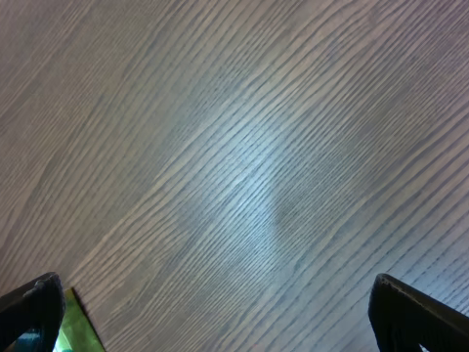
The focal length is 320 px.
For alignment with the green packet at (71,335), would you move the gripper left or right? From what I can see, left.
Should the gripper go up or down in the onboard camera view so it's aimed squarely at the green packet at (71,335)? Down.
Is the gripper going to be short of the green packet at (71,335) even after moving 300 millimetres in the direction it points? Reply YES or NO. NO.
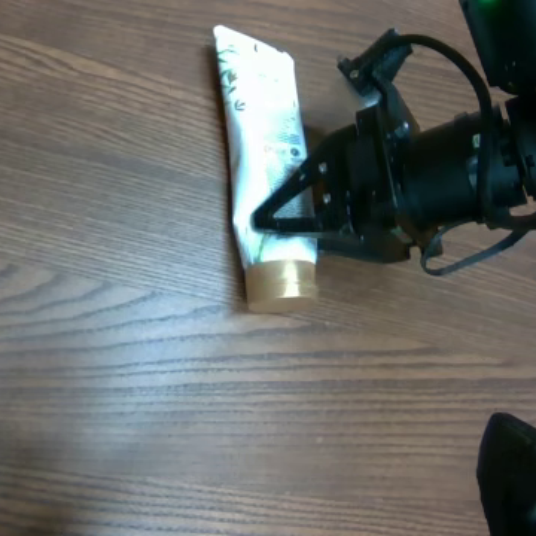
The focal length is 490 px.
For alignment with the tube at (256,67), would you move the gripper left or right? From what I can see, right.
Should the gripper go up or down in the onboard camera view so it's aimed squarely at the tube at (256,67)? Up.
Is the gripper going to be short of the tube at (256,67) even after moving 200 millimetres in the direction it points? Reply YES or NO. YES.
